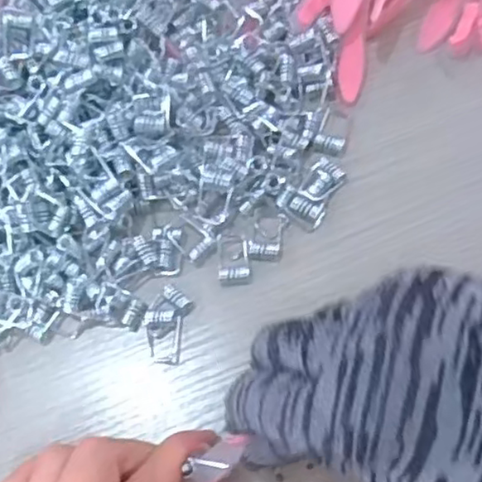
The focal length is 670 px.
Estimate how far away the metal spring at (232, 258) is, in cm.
30.1
